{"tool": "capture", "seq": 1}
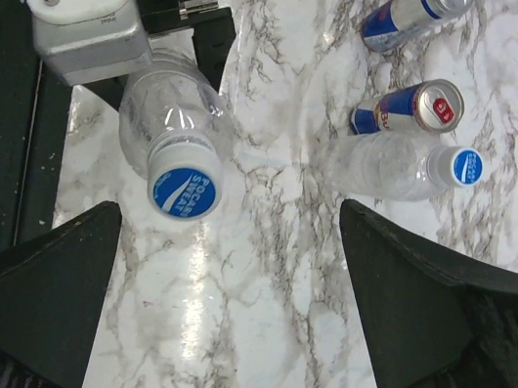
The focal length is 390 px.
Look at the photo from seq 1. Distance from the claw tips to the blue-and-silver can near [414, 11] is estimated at 34.3 centimeters.
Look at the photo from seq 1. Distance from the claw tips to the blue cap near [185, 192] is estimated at 1.8 centimeters.
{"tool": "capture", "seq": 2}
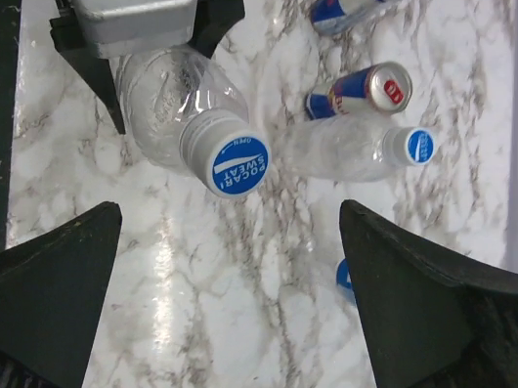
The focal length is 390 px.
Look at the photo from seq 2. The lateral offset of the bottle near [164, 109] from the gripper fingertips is 2.9 centimeters left.
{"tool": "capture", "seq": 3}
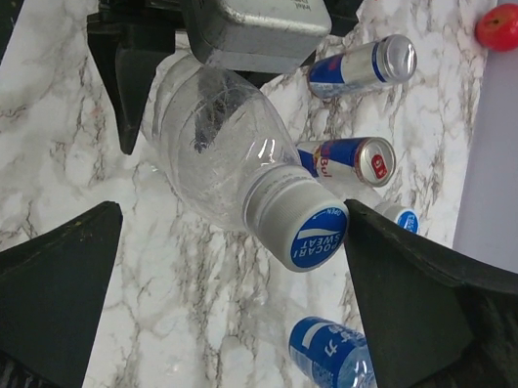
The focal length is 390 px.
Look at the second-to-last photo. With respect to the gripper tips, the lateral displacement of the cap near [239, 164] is 0.5 centimeters right.
